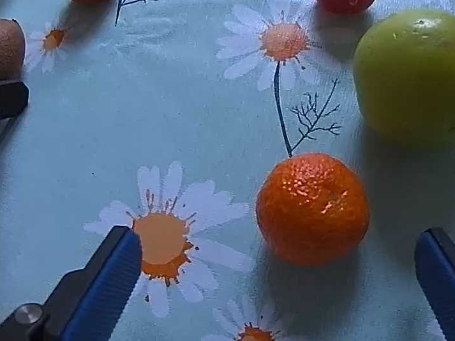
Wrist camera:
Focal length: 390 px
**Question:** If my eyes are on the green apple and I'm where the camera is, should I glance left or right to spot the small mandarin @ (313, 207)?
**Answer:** Left

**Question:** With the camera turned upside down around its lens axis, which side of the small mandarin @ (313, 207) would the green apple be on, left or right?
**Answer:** Left

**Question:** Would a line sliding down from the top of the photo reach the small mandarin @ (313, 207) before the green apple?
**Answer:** No

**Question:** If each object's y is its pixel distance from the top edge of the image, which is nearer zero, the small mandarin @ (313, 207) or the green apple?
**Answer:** The green apple

